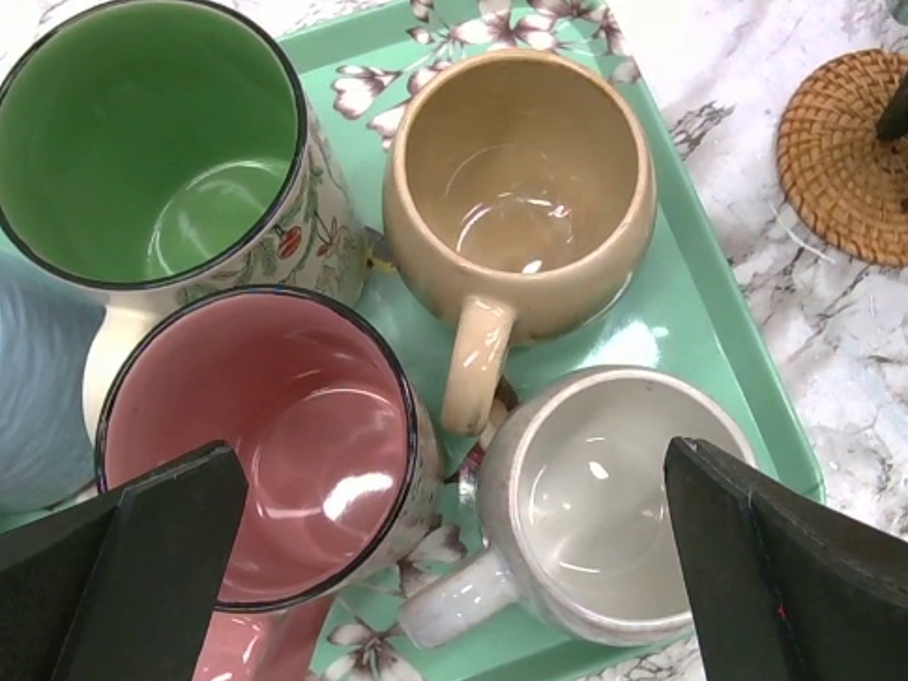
the woven coaster @ <845, 178> along-axis offset from the jaw tips ... 19.6 centimeters.
the tan cup @ <521, 182> approach depth from the jaw tips ... 17.9 centimeters.
forward distance from fingertips along the approach axis to the pink cup @ <283, 375> ... 9.5 centimeters.
gripper tip distance to the mint-green tray @ <682, 322> ... 19.9 centimeters.
TCP to the green cup @ <163, 173> along tool axis ... 17.3 centimeters.
